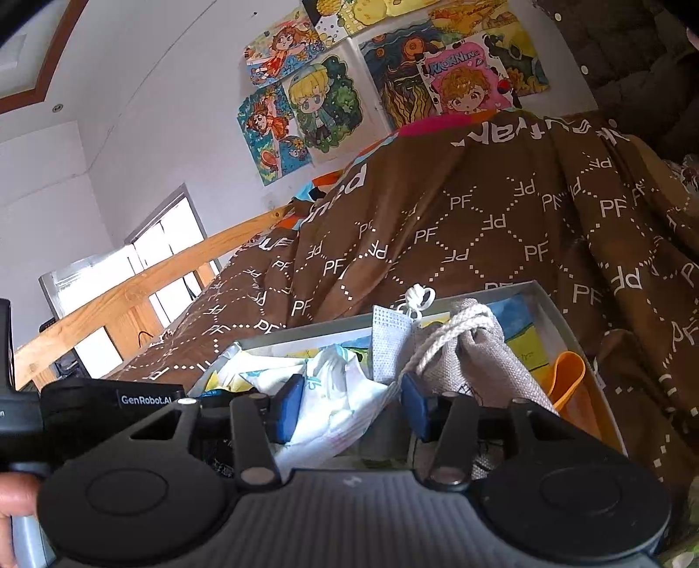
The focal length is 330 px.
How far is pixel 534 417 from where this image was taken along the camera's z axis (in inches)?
2.96

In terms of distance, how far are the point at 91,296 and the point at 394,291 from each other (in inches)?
78.71

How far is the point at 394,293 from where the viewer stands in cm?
39.2

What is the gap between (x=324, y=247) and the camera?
51.3cm

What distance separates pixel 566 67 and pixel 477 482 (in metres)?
1.074

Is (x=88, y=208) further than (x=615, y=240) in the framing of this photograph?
Yes

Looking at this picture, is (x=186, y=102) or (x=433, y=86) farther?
(x=186, y=102)

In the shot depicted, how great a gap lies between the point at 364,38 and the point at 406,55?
0.161 metres

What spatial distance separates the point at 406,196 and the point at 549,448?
1.530 ft

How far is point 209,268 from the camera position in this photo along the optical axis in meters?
0.728

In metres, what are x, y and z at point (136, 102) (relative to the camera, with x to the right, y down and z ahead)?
(-1.253, -1.167, 1.283)

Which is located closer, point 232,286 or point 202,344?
point 202,344

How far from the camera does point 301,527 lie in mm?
43

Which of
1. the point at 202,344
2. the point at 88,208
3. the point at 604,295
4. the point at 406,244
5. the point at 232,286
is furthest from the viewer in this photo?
the point at 88,208

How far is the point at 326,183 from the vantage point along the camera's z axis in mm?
946

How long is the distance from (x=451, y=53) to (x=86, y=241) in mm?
2556

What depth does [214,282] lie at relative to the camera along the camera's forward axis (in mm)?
619

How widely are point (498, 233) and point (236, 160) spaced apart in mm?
1192

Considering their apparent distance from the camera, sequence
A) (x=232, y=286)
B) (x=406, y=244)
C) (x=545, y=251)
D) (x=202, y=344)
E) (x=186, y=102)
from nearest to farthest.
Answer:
(x=545, y=251) < (x=202, y=344) < (x=406, y=244) < (x=232, y=286) < (x=186, y=102)

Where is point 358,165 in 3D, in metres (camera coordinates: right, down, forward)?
(0.010, -0.287, 0.631)

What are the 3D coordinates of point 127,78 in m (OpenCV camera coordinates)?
(-1.357, -1.356, 1.225)

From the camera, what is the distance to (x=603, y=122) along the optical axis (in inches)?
16.86

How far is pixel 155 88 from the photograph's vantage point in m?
1.193
